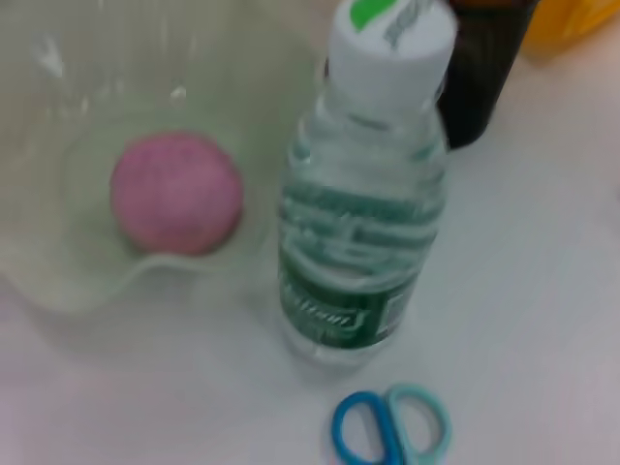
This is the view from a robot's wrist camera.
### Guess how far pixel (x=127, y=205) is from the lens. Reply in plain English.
It's about 284mm away.

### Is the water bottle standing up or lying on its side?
It is standing upright.

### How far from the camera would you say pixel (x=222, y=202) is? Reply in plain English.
Pixel (x=222, y=202) sits about 289mm away.

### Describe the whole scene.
A clear water bottle with a green label and a white cap stands on a pale surface, with blue and teal scissor handles in front of it. To its left is a pale, translucent bowl with a wavy rim that holds a round pink object. A dark object and something yellow-orange are partly visible behind the bottle, and the picture is rather blurry.

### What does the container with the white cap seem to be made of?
It seems to be made of clear plastic.

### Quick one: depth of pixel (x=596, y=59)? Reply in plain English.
424mm, roughly.

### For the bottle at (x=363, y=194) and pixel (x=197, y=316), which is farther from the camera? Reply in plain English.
Pixel (x=197, y=316), I'd say.

